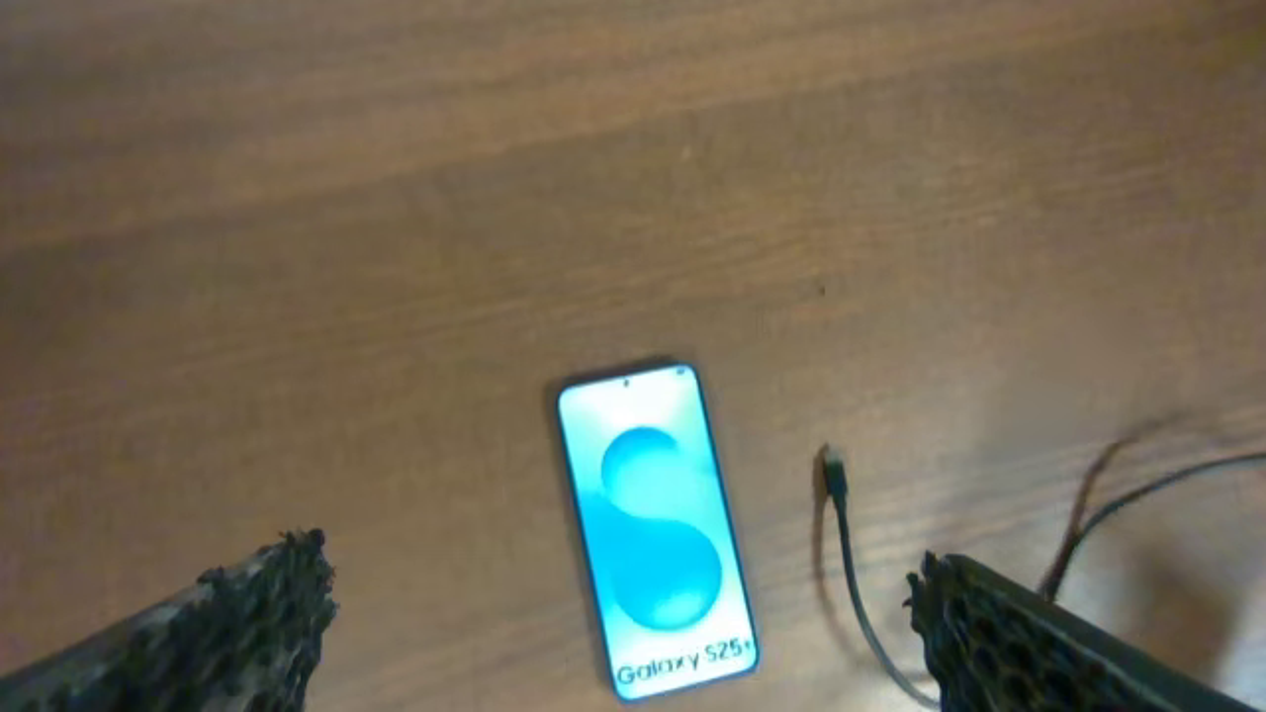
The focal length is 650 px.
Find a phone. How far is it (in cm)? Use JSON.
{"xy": [657, 531], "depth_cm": 32.2}
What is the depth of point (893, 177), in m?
0.37
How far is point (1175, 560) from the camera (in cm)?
35.8
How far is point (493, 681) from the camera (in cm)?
31.3
